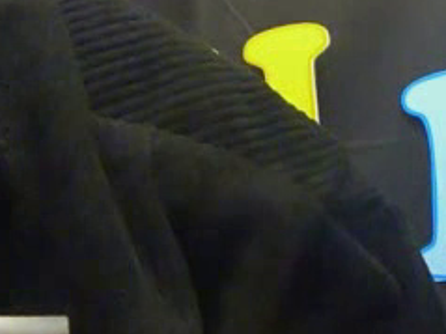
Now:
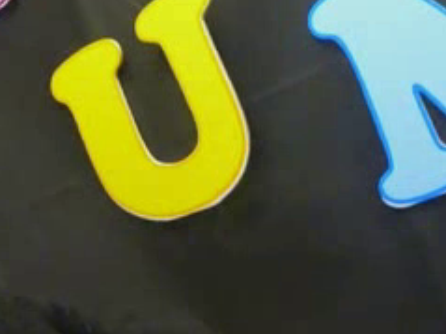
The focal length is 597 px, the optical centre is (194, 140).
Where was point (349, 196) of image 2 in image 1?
[392, 257]
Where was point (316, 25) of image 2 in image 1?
[409, 100]
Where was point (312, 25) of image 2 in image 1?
[406, 99]
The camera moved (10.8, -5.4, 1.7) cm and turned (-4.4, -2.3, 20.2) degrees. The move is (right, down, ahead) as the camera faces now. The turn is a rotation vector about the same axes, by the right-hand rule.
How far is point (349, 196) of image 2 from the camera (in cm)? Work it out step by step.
Match in image 1: (392, 257)
Lens distortion: too large to triangulate
Depth ~ 61.3 cm
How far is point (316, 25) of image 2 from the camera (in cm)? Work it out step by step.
Match in image 1: (409, 100)
Lens distortion: too large to triangulate
Depth ~ 64.2 cm
